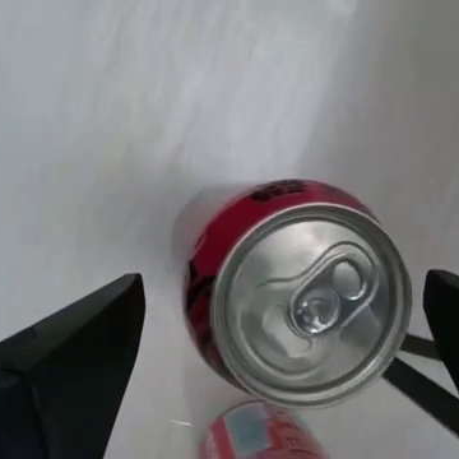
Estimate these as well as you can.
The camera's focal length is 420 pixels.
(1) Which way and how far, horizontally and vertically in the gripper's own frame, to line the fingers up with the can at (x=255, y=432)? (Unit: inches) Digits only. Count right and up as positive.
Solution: -0.3, -4.3
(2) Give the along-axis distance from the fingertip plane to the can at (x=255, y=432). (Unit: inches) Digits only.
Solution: 2.5
